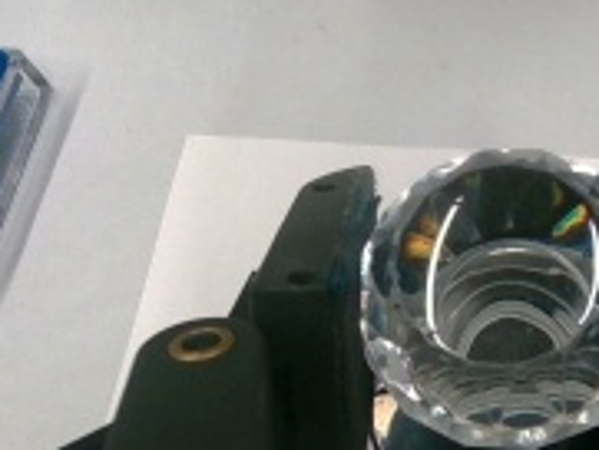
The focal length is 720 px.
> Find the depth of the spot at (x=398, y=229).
approximately 4 inches
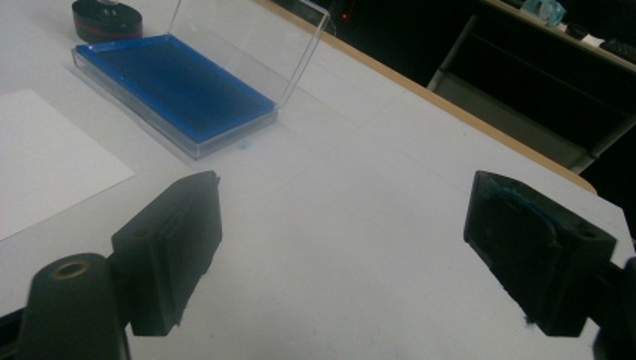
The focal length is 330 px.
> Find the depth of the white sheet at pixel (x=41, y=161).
approximately 7 inches
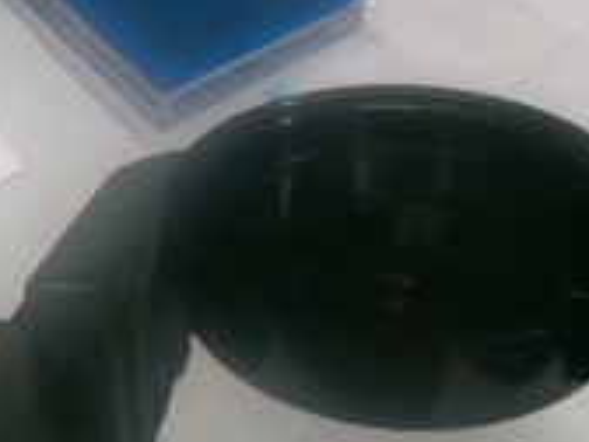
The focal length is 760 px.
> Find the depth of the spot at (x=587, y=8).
approximately 12 inches
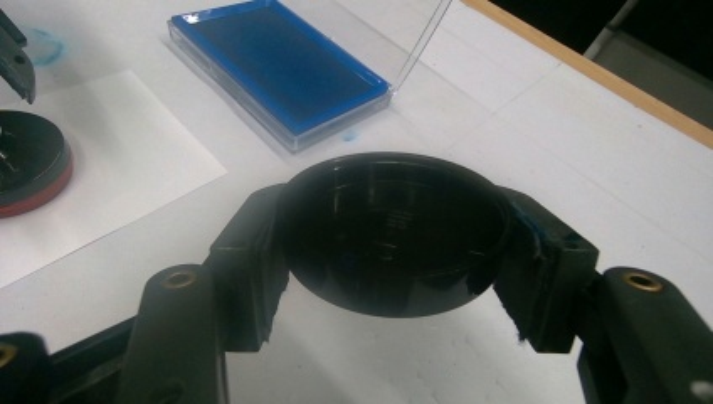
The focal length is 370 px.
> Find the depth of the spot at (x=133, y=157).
approximately 7 inches
